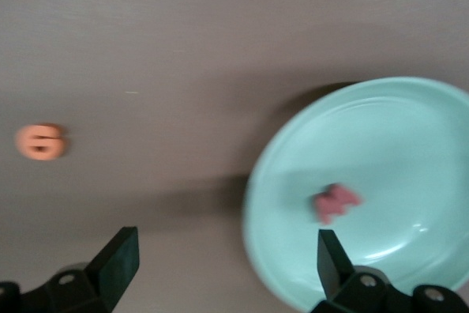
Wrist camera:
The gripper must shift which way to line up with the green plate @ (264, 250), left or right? Right, judging by the image.
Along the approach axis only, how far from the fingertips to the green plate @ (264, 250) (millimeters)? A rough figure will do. The green plate @ (264, 250) is 59 mm ahead.
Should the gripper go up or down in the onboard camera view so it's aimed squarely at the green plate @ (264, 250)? Down, in the camera frame.
